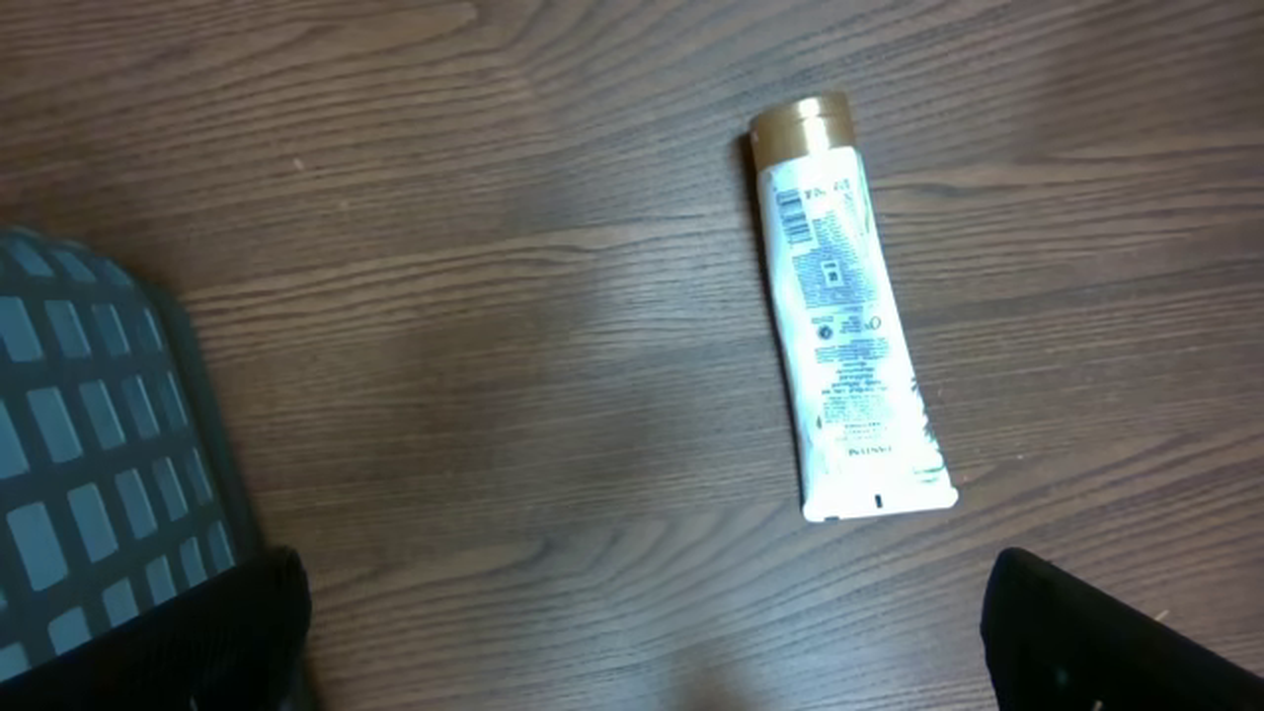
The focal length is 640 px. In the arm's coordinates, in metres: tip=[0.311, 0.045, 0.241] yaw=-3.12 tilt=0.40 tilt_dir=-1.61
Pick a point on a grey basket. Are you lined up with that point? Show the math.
Grey basket: pixel (99, 474)
Where the gripper would land: (619, 394)
Offset right in the image ~ -0.183 m
Offset up in the image ~ -0.017 m
Image right, in the arm's axes = (cos(yaw), sin(yaw)) = (cos(-3.12), sin(-3.12)) = (-1.000, -0.022)
Image up, in the arm's axes = (-sin(yaw), cos(yaw)) = (0.022, -1.000)
Move = offset right * image right + offset up * image up = -0.183 * (-1.000, -0.022) + (-0.017) * (0.022, -1.000) = (0.183, 0.021) m
New position = tip + move = (0.311, 0.045) + (0.183, 0.021) = (0.494, 0.066) m
Distance to move = sqrt(0.183**2 + 0.021**2) = 0.184 m
Lined up (within 0.02 m)? 0.184 >= 0.02, so no
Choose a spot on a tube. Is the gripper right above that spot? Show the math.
Tube: pixel (844, 316)
Where the gripper would land: (619, 394)
Offset right in the image ~ 0.106 m
Offset up in the image ~ 0.043 m
Image right, in the arm's axes = (cos(yaw), sin(yaw)) = (cos(-3.12), sin(-3.12)) = (-1.000, -0.022)
Image up, in the arm's axes = (-sin(yaw), cos(yaw)) = (0.022, -1.000)
Move = offset right * image right + offset up * image up = 0.106 * (-1.000, -0.022) + 0.043 * (0.022, -1.000) = (-0.105, -0.045) m
New position = tip + move = (0.311, 0.045) + (-0.105, -0.045) = (0.206, 0.000) m
Distance to move = sqrt((-0.105)**2 + (-0.045)**2) = 0.114 m
Lined up (within 0.02 m)? 0.114 >= 0.02, so no
